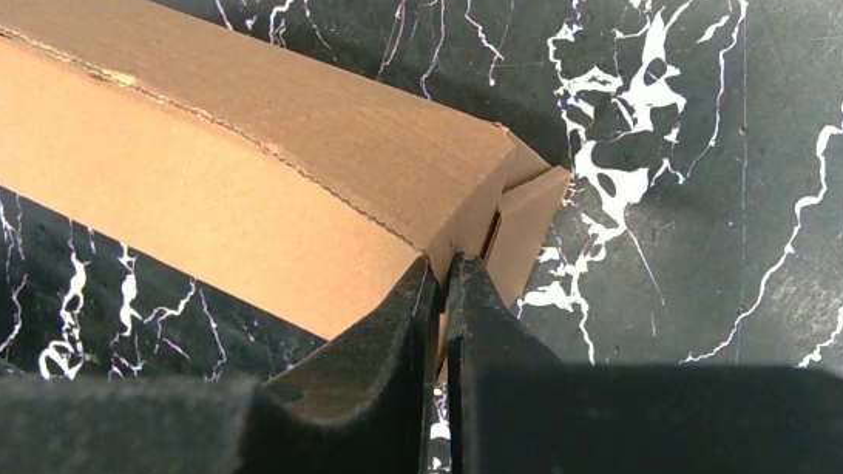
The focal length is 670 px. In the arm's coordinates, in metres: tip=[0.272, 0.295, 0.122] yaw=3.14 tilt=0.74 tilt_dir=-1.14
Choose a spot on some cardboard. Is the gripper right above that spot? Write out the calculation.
Cardboard: pixel (374, 199)
Spot straight below the gripper: (501, 226)
Error right in the image ≈ -0.006 m
Error up in the image ≈ 0.019 m
Image right, in the arm's axes = (cos(yaw), sin(yaw)) = (cos(3.14), sin(3.14)) = (-1.000, 0.002)
Image up, in the arm's axes = (-sin(yaw), cos(yaw)) = (-0.002, -1.000)
Move = error right * image right + error up * image up = -0.006 * (-1.000, 0.002) + 0.019 * (-0.002, -1.000) = (0.006, -0.019) m
Goal = tip + move = (0.272, 0.295) + (0.006, -0.019) = (0.278, 0.276) m
Distance to move = sqrt(0.006^2 + (-0.019)^2) = 0.01992 m
Lined up (within 0.02 m)? 0.01992 < 0.02, so yes
